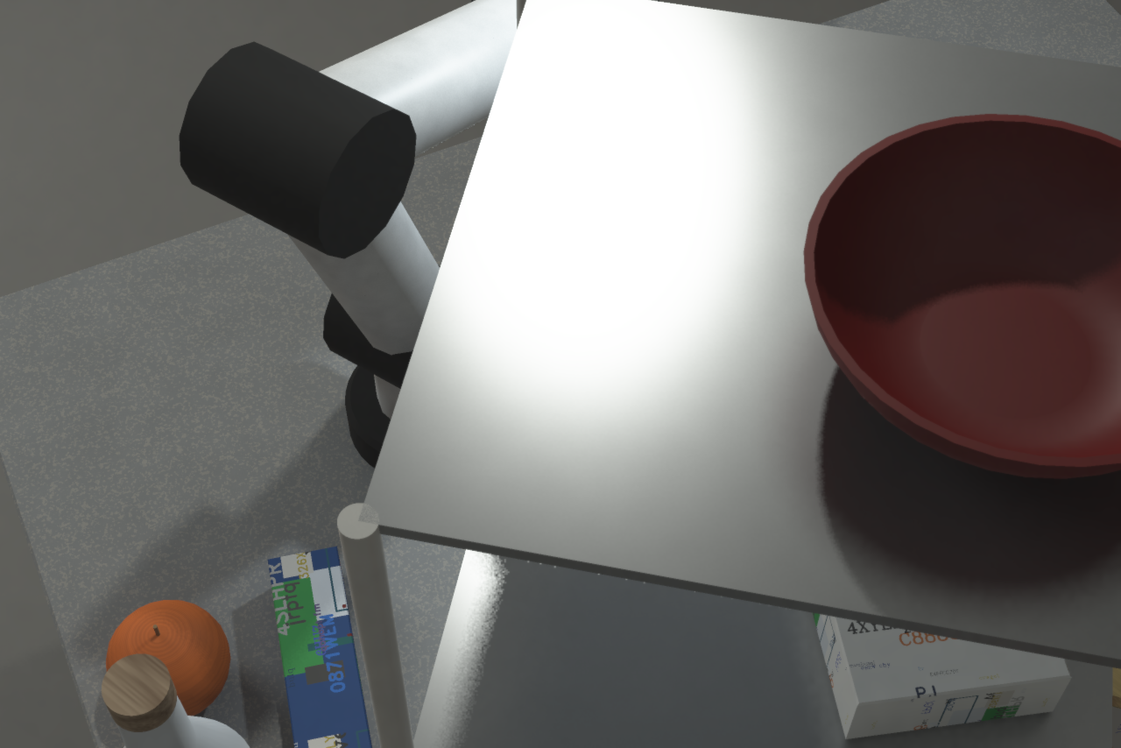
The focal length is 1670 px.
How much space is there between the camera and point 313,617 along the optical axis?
105.2 centimetres

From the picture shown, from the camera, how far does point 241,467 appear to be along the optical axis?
1162 millimetres

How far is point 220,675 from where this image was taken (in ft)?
3.35

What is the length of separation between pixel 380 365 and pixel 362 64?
24.4 centimetres

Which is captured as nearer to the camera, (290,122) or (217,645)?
(290,122)

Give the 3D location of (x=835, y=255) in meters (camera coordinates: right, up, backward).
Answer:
(0.084, 0.036, -0.510)

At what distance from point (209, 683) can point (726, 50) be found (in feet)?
1.92

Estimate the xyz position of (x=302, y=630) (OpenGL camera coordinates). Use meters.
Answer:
(-0.162, -0.161, -1.047)

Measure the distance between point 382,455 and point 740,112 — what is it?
0.18 m

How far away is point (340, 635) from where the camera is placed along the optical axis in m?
1.04

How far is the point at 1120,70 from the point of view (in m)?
0.59

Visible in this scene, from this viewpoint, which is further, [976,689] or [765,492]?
[976,689]

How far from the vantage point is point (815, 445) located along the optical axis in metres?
0.50

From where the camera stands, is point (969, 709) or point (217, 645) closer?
point (969, 709)

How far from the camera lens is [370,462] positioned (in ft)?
3.79

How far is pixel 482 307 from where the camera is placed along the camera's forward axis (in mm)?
527

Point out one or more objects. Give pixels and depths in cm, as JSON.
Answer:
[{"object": "bowl", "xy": [980, 290], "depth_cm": 52.7}]

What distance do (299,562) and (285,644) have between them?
0.192 ft
